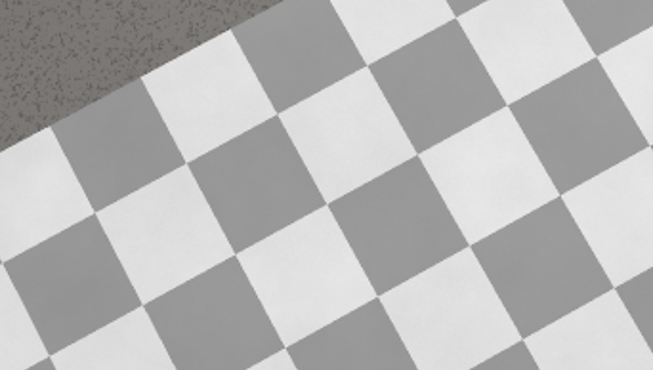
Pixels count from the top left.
Could you estimate how far the spot at pixel [562, 8] is from the camera? around 0.463 m
What's the depth to the spot at pixel [369, 96]? around 0.458 m
What's the depth of the spot at pixel [409, 357] in this frame? around 0.449 m
Estimate the camera's range to the spot at pixel [195, 61]. around 0.459 m
In three-dimensional space, how far apart are the spot at pixel [562, 8] and the spot at pixel [377, 330]? around 0.145 m
What's the depth to the spot at pixel [377, 330]? around 0.450 m
What's the camera's distance to the spot at pixel [333, 67]? around 0.459 m
Taking depth into account, what's the distance between the spot at pixel [195, 61] and the spot at pixel [409, 357]? around 0.141 m
